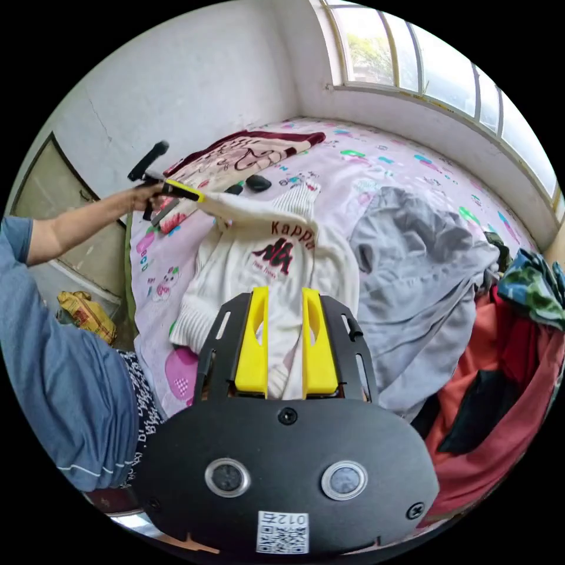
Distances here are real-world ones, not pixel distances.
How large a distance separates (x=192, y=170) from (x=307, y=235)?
1366 millimetres

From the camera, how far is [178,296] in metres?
0.534

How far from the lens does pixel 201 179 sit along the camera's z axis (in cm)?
93.4

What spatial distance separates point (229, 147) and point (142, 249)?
129.2 centimetres

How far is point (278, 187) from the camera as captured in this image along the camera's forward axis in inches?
29.61

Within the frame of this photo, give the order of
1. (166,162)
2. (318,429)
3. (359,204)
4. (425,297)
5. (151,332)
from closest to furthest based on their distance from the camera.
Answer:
1. (318,429)
2. (425,297)
3. (151,332)
4. (359,204)
5. (166,162)

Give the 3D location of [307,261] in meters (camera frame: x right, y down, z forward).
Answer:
(0.072, -0.079, 0.493)

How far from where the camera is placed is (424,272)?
1.347ft

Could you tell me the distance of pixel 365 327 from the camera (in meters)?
0.395

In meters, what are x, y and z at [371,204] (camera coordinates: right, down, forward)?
(0.373, -0.351, 0.595)

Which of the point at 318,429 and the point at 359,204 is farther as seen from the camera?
the point at 359,204

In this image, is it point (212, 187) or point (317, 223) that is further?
point (212, 187)

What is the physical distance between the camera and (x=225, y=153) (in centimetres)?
115.2

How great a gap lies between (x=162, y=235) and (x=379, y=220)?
1.090 m

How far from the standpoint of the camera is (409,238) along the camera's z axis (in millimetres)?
485

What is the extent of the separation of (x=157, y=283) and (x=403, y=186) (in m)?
1.302

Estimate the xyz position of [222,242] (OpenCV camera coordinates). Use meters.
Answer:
(-0.233, -0.169, 0.593)

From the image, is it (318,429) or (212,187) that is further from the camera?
(212,187)

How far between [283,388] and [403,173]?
1.252 meters

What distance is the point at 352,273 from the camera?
429 mm

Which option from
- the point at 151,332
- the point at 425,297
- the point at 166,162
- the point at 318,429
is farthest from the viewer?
the point at 166,162

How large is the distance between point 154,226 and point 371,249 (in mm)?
1135

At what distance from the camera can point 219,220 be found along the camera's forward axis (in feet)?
1.925
